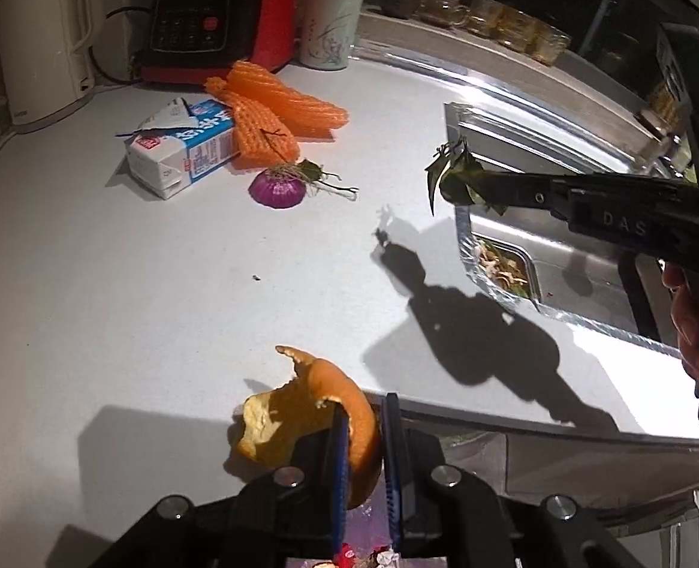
<question>Depth to the surface at (383, 231), please. (in centimeters) Just the number.</question>
<answer>29.8</answer>
<question>Depth to the surface at (327, 56), please. (in centimeters) Just the number.</question>
<answer>49.8</answer>
<question>Depth to the surface at (196, 403), please. (in centimeters) Just the number.</question>
<answer>18.9</answer>
<question>Depth to the surface at (304, 117), please. (in centimeters) Just the number.</question>
<answer>34.5</answer>
<question>Depth to the surface at (137, 272), please. (in centimeters) Just the number.</question>
<answer>23.6</answer>
